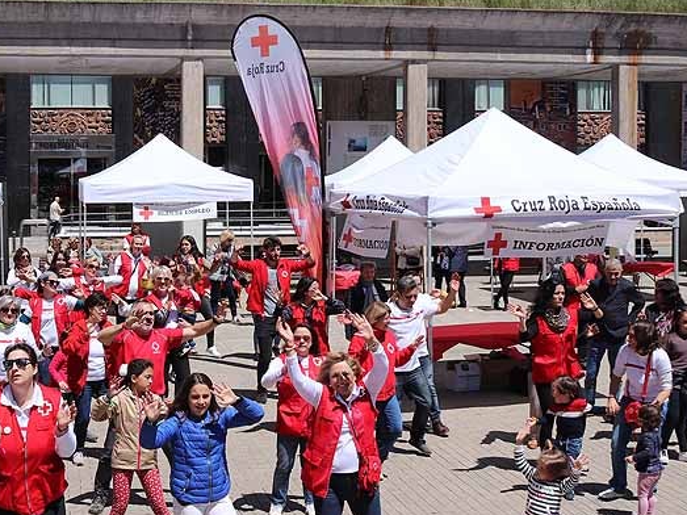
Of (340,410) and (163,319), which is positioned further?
(163,319)

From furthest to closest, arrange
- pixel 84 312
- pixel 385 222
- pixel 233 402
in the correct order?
pixel 385 222 > pixel 84 312 > pixel 233 402

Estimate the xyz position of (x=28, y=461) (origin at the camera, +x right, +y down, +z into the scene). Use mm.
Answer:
(-1684, 1096, 6027)

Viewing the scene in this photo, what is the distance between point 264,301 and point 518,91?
111 feet

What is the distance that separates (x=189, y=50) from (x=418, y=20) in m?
5.73

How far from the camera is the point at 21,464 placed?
19.8ft

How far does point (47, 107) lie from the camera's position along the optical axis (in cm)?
4114

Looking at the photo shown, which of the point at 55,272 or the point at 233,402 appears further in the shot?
the point at 55,272

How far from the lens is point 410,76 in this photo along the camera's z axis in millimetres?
29098

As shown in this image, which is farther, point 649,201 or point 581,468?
point 649,201

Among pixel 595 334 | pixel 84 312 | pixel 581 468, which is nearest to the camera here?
pixel 581 468

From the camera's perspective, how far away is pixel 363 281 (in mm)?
13254

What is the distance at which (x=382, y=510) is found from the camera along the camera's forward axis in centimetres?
921

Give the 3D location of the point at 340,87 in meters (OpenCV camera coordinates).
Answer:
(-0.08, -4.90, 33.12)

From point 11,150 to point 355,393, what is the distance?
3659 centimetres

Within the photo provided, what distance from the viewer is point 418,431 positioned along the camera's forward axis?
437 inches

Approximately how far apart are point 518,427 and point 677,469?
196cm

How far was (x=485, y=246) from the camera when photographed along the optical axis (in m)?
13.6

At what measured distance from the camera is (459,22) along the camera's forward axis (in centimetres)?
2896

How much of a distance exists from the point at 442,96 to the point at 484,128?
105 feet

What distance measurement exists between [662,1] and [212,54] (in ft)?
42.8

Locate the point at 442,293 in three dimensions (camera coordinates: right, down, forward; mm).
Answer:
(944, 348, 11282)

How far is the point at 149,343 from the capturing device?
8974 mm
